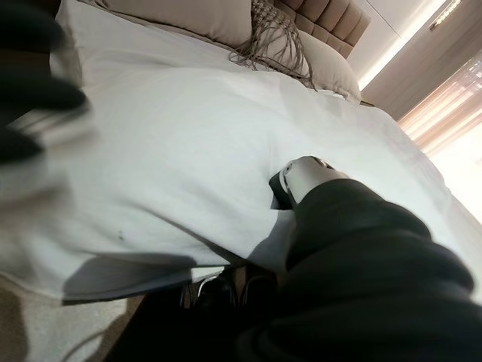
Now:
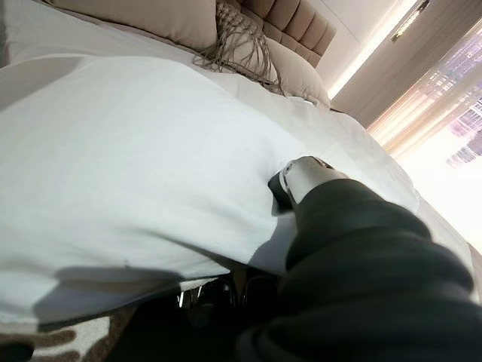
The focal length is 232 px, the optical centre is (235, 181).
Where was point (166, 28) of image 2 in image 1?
[206, 26]
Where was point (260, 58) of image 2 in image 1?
[292, 52]
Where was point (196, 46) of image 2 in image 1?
[232, 42]
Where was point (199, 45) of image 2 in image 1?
[235, 42]
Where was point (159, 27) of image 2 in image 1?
[198, 25]
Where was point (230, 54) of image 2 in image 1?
[264, 49]
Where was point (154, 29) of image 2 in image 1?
[193, 28]
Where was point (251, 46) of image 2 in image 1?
[285, 40]
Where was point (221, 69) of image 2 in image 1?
[255, 65]
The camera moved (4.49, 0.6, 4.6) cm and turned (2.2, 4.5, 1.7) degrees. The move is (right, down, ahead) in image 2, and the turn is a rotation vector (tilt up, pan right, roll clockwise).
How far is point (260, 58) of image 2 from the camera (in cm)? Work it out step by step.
In image 1: (292, 52)
Lens distortion: small
Corrected for the turn = (292, 52) rotated by (-2.2, -4.5, -1.7) degrees = (269, 64)
Shift in x = 269 - 260 = 9 px, too small to triangulate
Estimated depth ≈ 107.0 cm
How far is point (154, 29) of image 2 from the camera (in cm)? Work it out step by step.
In image 1: (193, 28)
Lens distortion: small
Corrected for the turn = (193, 28) rotated by (-2.2, -4.5, -1.7) degrees = (171, 39)
Shift in x = 171 - 154 = 17 px
Pixels from centre = 171 - 235 = -64 px
Depth = (focal length · move right - pixels from centre · move ahead) / shift = (232 · 4.49 - (-64) · 4.6) / 17 = (1041.68 - (-294.4)) / 17 = 1336.08 / 17 = 78.6 cm
